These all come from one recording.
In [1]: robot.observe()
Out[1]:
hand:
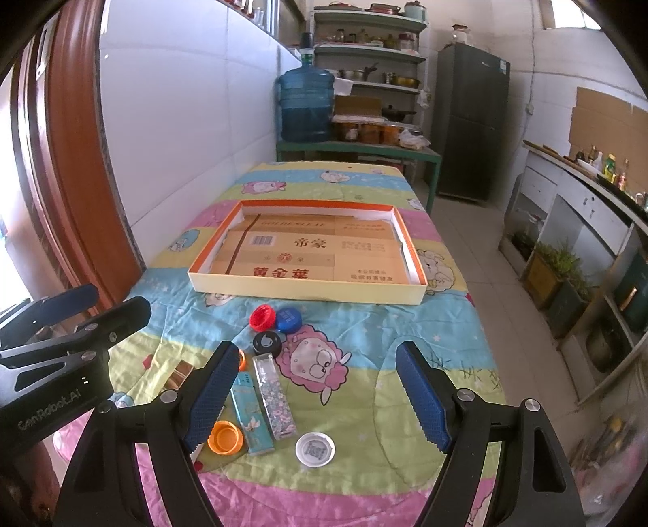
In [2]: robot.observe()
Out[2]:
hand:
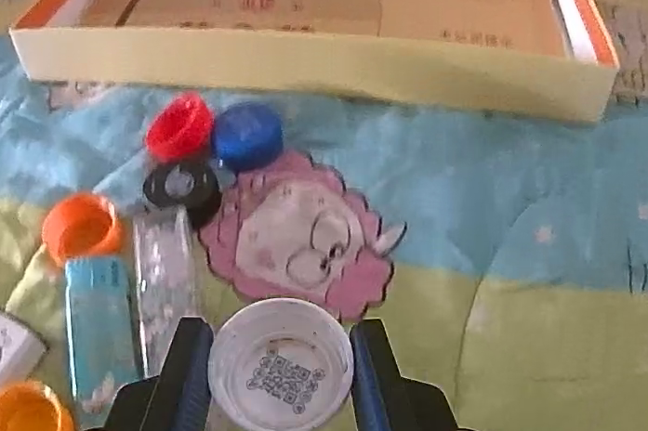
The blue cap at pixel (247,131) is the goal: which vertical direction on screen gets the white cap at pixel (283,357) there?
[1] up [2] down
[1] up
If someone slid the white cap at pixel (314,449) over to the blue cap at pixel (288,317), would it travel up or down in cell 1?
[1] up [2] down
[1] up
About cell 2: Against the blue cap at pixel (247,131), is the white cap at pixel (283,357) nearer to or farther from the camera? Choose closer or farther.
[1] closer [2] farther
[1] closer
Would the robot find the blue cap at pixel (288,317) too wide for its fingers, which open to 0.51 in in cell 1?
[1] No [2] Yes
[2] Yes
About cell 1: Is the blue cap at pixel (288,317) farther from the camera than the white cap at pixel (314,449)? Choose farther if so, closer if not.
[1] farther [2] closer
[1] farther
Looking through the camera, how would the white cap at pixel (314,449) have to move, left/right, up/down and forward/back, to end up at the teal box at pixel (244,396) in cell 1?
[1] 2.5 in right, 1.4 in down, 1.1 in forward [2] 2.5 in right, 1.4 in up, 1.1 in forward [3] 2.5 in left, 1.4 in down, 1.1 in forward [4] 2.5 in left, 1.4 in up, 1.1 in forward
[4] 2.5 in left, 1.4 in up, 1.1 in forward
